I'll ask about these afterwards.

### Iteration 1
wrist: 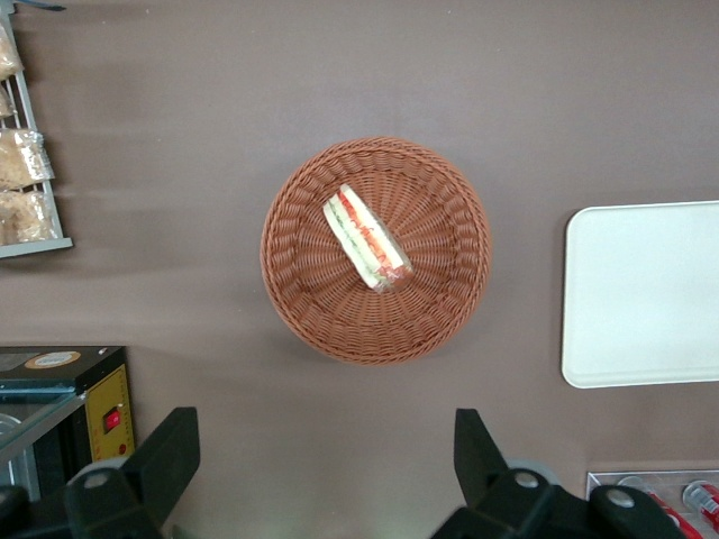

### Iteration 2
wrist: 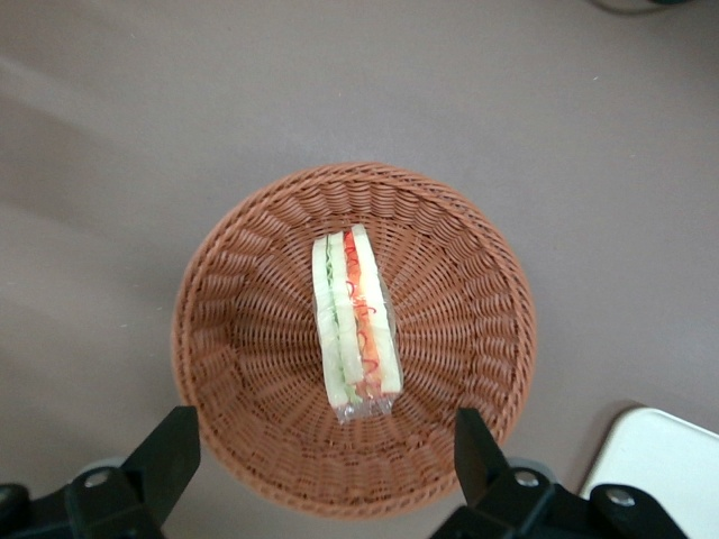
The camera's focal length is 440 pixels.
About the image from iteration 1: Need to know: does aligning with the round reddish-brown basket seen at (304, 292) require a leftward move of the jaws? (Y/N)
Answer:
Y.
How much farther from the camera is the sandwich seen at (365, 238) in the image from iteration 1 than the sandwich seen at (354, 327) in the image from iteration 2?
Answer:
20.9 centimeters.
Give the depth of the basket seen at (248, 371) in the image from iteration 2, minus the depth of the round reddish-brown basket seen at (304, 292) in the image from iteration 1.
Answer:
-21.2 centimeters.
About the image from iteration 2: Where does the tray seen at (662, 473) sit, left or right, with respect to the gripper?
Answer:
Right.
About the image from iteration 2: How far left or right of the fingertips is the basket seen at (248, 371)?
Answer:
8.9 centimeters to the left.
